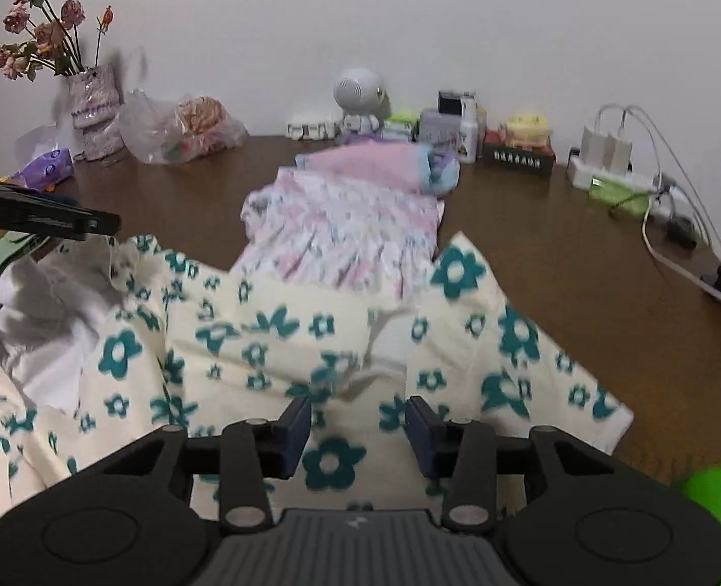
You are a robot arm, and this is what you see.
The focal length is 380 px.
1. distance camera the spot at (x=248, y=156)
Looking through the camera, the spot at (x=248, y=156) is about 568 mm away.
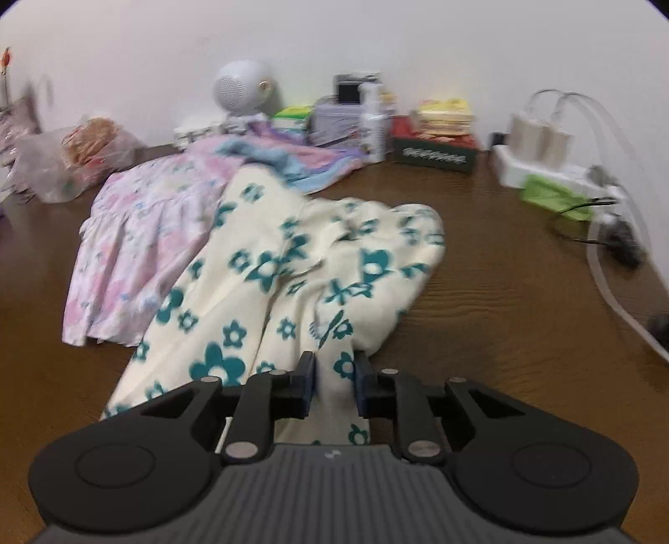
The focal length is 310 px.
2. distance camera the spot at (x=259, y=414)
Looking through the camera, the spot at (x=259, y=414) is about 68 mm away.
